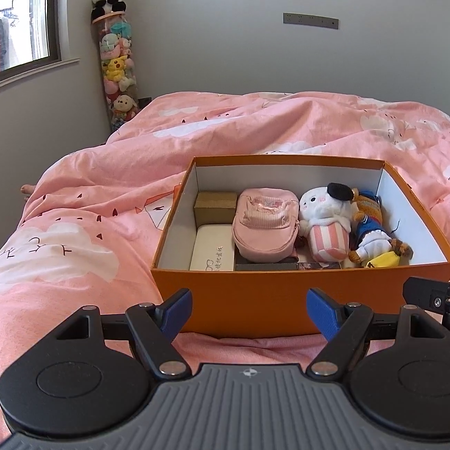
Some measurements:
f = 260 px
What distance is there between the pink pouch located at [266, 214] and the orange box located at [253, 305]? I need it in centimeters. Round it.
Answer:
about 14cm
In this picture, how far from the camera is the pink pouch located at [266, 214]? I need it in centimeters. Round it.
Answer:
about 34cm
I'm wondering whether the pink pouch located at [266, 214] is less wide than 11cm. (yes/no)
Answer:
yes
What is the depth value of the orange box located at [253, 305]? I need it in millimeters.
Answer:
about 224mm
